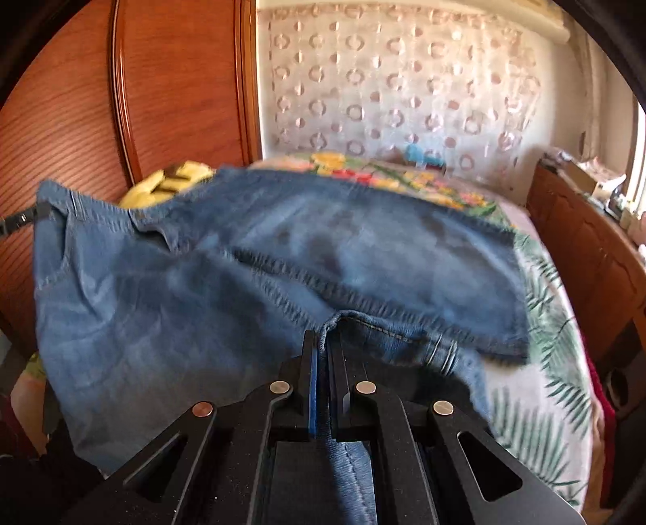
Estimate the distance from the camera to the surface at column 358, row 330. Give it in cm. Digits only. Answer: 13.3
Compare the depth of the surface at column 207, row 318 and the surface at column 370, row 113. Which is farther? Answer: surface at column 370, row 113
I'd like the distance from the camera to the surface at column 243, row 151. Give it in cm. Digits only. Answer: 123.5
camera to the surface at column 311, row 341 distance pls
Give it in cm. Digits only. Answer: 10.1
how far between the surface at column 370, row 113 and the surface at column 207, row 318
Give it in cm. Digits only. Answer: 197.3
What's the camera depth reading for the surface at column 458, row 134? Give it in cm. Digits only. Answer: 139.1
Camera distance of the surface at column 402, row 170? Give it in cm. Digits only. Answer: 102.3
